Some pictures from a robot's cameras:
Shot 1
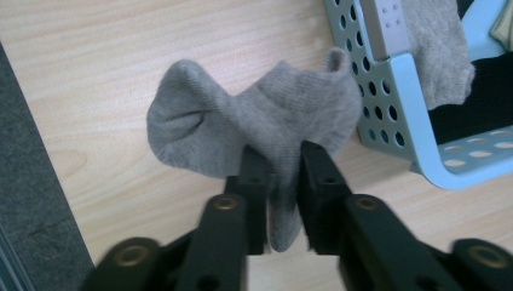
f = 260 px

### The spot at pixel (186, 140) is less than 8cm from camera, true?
Nope

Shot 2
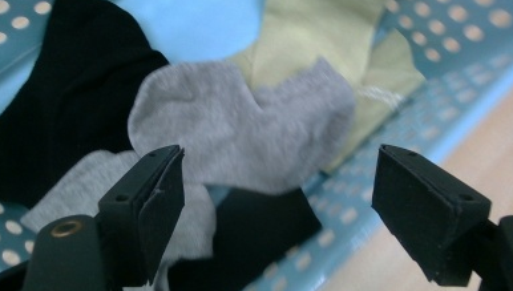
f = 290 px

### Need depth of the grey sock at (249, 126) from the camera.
Roughly 17.7cm.

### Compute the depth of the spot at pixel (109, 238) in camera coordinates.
6.5cm, roughly.

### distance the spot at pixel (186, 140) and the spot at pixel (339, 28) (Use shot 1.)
12.2cm

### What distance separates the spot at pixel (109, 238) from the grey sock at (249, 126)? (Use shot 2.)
My estimate is 12.0cm.

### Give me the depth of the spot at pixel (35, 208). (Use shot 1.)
76.5cm or so.

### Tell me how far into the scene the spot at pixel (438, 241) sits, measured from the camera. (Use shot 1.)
About 21.8cm from the camera.

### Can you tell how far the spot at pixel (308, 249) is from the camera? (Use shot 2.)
Depth: 13.6cm.

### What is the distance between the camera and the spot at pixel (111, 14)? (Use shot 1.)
Around 16.9cm.

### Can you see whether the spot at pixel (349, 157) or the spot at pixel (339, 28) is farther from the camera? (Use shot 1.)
That's the spot at pixel (349, 157).

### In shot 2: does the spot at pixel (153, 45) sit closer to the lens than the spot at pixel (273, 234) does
Nope

